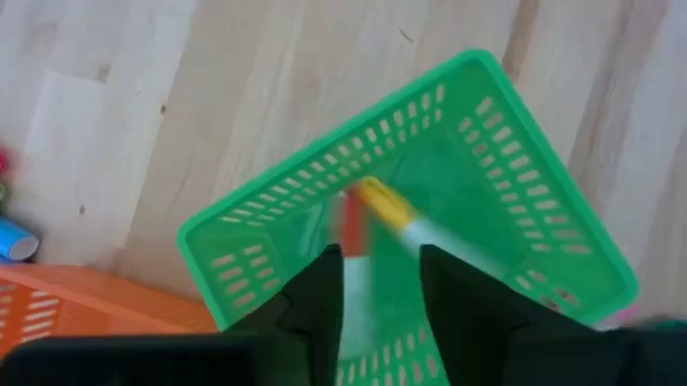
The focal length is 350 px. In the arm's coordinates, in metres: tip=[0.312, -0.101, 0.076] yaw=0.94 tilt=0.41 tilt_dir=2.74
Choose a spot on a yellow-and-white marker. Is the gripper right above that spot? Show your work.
Yellow-and-white marker: at (403, 219)
Going straight down, the gripper lands at: (380, 238)
Gap right in the image ≈ 0.012 m
Gap up in the image ≈ 0.011 m
Image right, in the arm's axes = (cos(yaw), sin(yaw)) = (cos(0.94), sin(0.94)) = (0.590, 0.808)
Image up, in the arm's axes = (-sin(yaw), cos(yaw)) = (-0.808, 0.590)
Move = gap right × image right + gap up × image up = 0.012 × (0.590, 0.808) + 0.011 × (-0.808, 0.590) = (-0.002, 0.016) m
Goal = tip + move = (0.312, -0.101) + (-0.002, 0.016) = (0.310, -0.085) m
Length of the move = √((-0.002)² + 0.016²) = 0.016 m
Lined up (within 0.02 m)? 0.016 < 0.02, so yes
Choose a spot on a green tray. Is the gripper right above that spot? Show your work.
Green tray: at (538, 219)
Going straight down, the gripper lands at: (380, 238)
Gap right in the image ≈ 0.073 m
Gap up in the image ≈ 0.011 m
Image right, in the arm's axes = (cos(yaw), sin(yaw)) = (cos(0.94), sin(0.94)) = (0.590, 0.808)
Image up, in the arm's axes = (-sin(yaw), cos(yaw)) = (-0.808, 0.590)
Move = gap right × image right + gap up × image up = 0.073 × (0.590, 0.808) + 0.011 × (-0.808, 0.590) = (0.034, 0.065) m
Goal = tip + move = (0.312, -0.101) + (0.034, 0.065) = (0.346, -0.036) m
Length of the move = √(0.034² + 0.065²) = 0.073 m
Lined up (within 0.02 m)? 0.073 ≥ 0.02, so no
